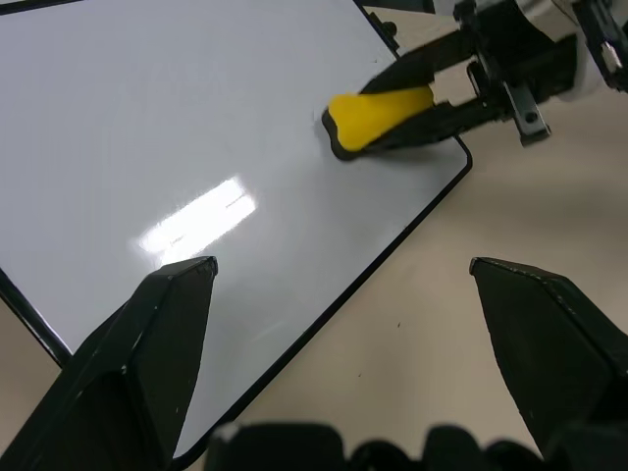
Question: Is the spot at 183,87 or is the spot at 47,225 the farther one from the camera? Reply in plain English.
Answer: The spot at 183,87 is farther.

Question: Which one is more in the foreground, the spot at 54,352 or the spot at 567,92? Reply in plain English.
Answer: I'd say the spot at 54,352.

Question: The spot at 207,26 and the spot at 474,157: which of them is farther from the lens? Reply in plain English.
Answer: I'd go with the spot at 474,157.

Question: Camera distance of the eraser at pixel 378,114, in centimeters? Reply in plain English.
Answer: Approximately 21.7 centimetres.

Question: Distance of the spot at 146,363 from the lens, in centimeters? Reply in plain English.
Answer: 6.2 centimetres.

